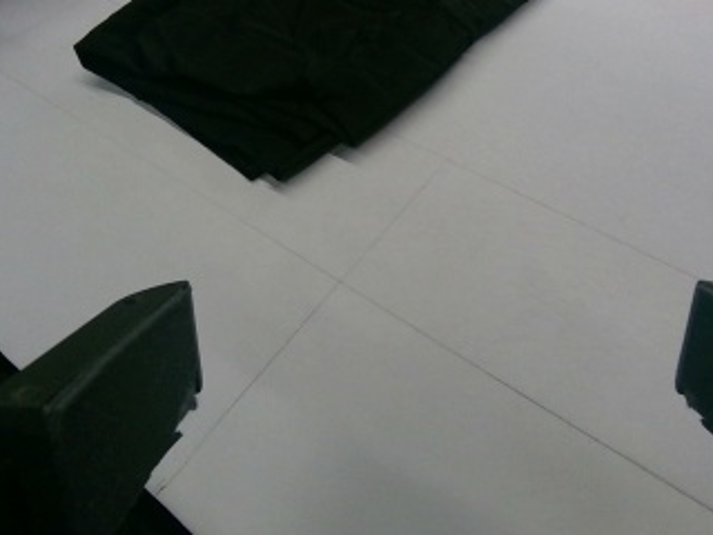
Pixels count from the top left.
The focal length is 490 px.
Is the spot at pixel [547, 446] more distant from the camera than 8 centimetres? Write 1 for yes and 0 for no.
1
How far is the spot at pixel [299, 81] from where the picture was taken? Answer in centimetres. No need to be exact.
Roughly 27 centimetres.
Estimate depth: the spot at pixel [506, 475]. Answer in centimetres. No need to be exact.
The camera is 17 centimetres from the spot at pixel [506, 475].
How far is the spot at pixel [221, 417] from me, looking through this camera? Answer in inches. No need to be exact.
That's 8 inches.
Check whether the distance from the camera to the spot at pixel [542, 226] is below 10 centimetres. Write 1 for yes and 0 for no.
0
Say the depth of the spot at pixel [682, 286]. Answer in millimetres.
Depth: 208 millimetres.
